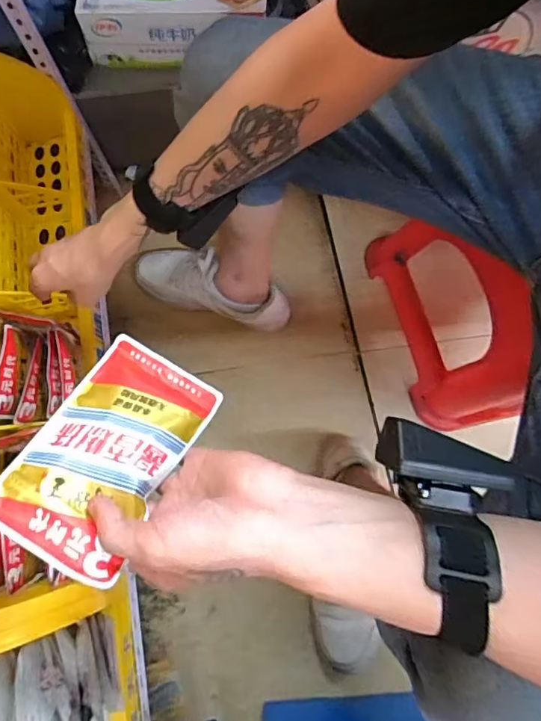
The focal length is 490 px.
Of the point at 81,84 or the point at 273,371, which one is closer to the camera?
the point at 81,84

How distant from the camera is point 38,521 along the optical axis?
1.049 feet

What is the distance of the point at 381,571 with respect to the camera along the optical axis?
11.54 inches

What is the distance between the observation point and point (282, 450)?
0.884 metres

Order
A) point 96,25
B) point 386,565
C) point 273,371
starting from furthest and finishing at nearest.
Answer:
1. point 273,371
2. point 96,25
3. point 386,565

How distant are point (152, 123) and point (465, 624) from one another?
0.874m

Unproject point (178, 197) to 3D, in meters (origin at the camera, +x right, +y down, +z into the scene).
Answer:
(-0.079, -0.142, 0.387)

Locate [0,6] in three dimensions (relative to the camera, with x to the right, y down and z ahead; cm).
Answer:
(-33.3, -43.8, 48.0)

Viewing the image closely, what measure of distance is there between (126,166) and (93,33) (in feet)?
1.103

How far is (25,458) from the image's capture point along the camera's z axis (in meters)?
0.336

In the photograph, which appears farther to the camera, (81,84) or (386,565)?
(81,84)

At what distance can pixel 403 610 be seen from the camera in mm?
296

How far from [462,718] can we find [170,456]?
22.2cm

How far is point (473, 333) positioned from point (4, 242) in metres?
0.781

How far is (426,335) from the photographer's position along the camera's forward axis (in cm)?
81.5

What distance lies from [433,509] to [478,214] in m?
0.280

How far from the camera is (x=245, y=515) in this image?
0.297 meters

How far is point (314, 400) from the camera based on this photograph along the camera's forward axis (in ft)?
2.945

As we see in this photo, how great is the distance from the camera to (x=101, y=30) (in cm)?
59.1

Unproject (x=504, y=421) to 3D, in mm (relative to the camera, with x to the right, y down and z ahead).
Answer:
(348, 66, 870)

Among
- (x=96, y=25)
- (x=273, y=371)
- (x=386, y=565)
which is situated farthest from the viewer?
(x=273, y=371)

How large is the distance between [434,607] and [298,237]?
743mm

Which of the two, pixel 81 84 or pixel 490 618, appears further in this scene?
pixel 81 84
